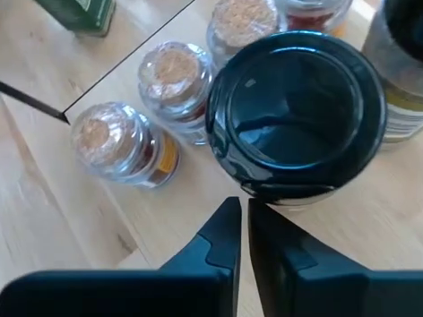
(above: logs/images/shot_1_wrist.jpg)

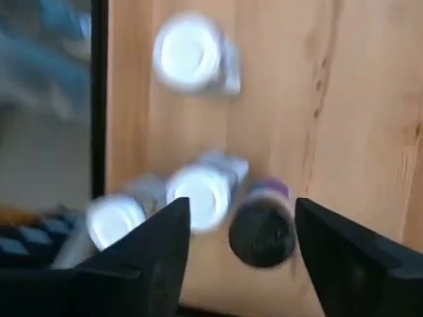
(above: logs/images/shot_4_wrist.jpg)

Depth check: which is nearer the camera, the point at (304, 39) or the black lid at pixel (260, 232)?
The black lid at pixel (260, 232)

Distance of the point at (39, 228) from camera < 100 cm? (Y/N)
Y

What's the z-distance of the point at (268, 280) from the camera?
31.3 cm

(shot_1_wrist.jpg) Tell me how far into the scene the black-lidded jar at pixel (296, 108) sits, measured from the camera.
7.1 cm

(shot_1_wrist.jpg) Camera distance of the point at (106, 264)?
23.6 cm

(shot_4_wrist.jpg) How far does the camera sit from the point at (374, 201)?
27.5 cm

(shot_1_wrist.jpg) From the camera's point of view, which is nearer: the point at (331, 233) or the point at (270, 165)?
The point at (270, 165)

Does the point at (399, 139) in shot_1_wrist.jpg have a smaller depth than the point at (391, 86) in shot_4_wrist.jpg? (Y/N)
Y

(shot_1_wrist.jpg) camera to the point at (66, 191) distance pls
26.1 cm

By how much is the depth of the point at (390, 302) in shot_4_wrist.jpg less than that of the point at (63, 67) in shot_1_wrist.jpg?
23.8 cm

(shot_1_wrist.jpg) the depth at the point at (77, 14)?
25.6 cm

